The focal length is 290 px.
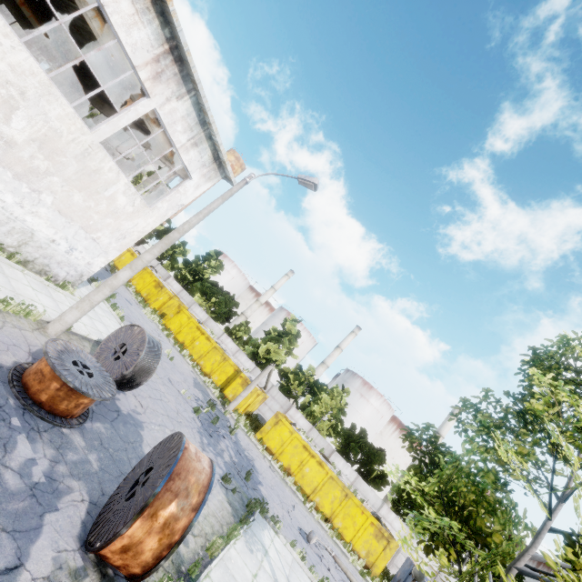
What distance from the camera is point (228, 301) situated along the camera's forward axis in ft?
139

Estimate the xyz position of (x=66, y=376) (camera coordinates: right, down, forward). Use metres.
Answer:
(-4.98, 1.91, 6.46)

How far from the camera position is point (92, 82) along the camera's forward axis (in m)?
20.8

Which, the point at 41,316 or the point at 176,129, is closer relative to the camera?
the point at 41,316

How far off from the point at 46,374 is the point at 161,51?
1146cm

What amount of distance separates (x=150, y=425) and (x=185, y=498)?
6.23 meters

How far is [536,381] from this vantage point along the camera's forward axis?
22.9 ft

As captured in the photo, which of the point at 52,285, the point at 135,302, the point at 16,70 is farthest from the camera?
the point at 135,302

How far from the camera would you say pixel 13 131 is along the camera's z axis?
30.1 ft

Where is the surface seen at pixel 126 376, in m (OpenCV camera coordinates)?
(-5.19, 2.69, 9.20)

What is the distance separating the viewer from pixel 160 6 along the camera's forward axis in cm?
988

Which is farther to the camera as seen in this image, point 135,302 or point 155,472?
point 135,302

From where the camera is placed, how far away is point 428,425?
21.6 ft

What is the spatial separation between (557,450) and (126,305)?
24355mm

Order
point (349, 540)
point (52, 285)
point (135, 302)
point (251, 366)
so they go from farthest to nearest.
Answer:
1. point (251, 366)
2. point (135, 302)
3. point (349, 540)
4. point (52, 285)

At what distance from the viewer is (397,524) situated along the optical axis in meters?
25.4

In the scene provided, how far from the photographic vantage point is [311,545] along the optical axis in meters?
14.1

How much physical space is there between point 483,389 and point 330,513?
18.0 meters

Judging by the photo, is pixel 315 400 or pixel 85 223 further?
pixel 315 400

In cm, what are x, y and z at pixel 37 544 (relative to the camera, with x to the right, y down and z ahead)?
(-373, 373, 429)

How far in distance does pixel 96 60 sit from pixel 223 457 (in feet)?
85.4

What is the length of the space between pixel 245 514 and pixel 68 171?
45.7 ft

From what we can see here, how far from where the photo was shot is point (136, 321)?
2070cm
